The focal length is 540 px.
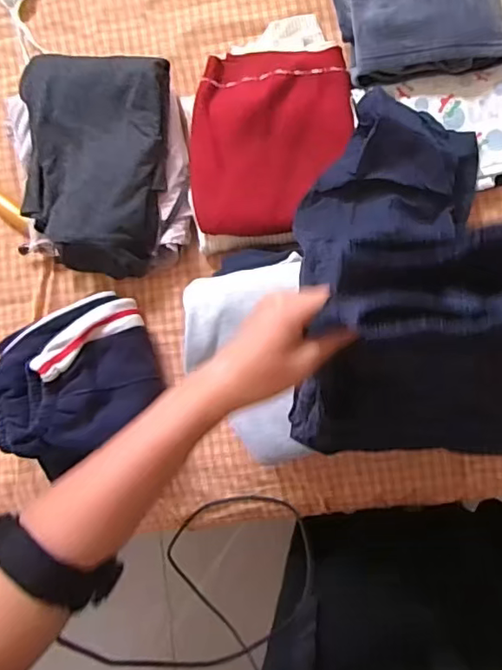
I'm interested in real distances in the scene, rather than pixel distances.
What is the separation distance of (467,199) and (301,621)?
565 millimetres

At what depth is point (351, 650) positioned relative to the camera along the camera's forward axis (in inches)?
23.07

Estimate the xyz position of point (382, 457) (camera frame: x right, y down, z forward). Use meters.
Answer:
(0.195, 0.170, 0.776)

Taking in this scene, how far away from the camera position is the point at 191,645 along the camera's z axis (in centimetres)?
149.5

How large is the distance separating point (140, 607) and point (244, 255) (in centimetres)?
107.5

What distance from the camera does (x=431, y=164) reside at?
65.1 cm

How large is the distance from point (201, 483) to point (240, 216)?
39.4cm

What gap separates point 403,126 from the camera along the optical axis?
64.1 centimetres

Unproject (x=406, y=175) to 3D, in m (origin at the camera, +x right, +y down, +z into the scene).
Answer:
(0.202, -0.206, 0.658)

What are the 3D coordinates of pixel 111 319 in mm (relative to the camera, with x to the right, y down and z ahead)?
(-184, -27, 783)

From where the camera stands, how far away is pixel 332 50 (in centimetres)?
72.7

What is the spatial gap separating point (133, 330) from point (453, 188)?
47.9 cm

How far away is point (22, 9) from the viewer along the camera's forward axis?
2.851 ft

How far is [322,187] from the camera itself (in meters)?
0.665

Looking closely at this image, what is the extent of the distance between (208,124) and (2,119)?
0.354 m

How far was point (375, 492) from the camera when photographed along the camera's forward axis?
0.790m

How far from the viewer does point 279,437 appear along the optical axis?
63.5 cm
